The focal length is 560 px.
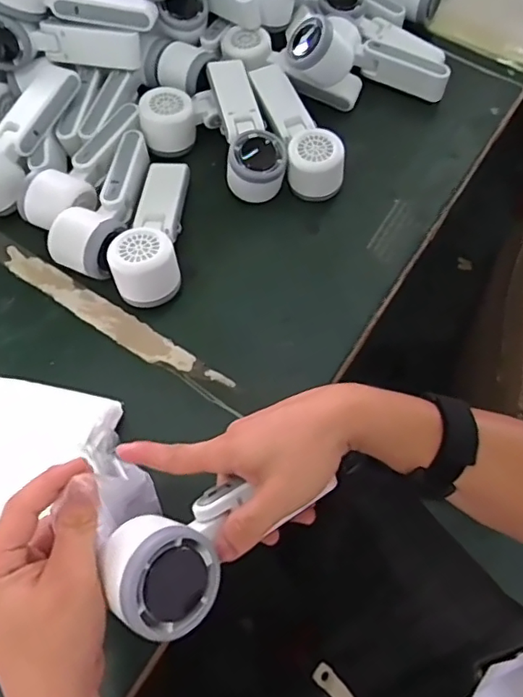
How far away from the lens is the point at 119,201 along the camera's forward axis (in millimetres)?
543

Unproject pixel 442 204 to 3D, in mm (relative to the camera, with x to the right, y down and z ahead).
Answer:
(192, -153, 569)

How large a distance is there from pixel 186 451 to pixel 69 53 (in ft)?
1.536

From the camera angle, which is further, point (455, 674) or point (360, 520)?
point (360, 520)

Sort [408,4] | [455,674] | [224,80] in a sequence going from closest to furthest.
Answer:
[455,674], [224,80], [408,4]

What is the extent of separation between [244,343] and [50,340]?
0.594 feet

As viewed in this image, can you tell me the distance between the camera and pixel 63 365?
524mm

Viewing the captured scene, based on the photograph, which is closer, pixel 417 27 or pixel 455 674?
pixel 455 674

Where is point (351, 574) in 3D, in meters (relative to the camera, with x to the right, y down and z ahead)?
(0.097, 0.237, 0.617)

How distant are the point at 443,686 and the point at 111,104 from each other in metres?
0.654

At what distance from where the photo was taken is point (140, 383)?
511 mm

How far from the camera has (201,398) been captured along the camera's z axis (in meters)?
0.500

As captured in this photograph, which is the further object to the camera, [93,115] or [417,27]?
[417,27]

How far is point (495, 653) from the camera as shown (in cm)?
52.2

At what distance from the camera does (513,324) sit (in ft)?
2.312

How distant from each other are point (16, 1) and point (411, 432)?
57.2 centimetres

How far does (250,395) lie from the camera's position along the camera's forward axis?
49.3 centimetres

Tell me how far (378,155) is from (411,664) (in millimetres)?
511

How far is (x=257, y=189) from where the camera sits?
571 mm

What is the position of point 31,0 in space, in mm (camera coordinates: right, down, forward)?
(-238, -359, 557)

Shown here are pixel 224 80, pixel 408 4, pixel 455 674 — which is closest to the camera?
pixel 455 674

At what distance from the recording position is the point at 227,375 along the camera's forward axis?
50.7cm

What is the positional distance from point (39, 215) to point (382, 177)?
1.155 ft
